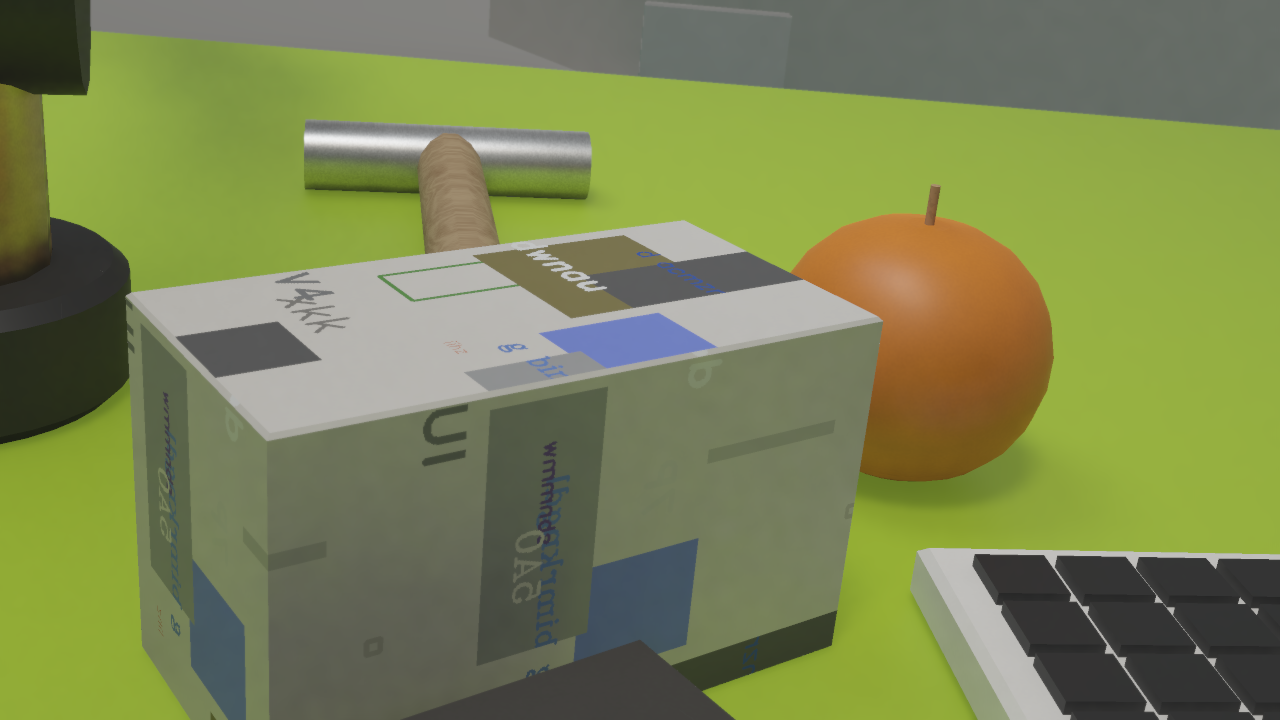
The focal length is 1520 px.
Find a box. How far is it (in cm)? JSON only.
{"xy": [490, 470], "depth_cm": 25.1}
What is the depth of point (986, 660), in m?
0.300
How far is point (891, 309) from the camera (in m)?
0.364
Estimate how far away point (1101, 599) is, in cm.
32.1
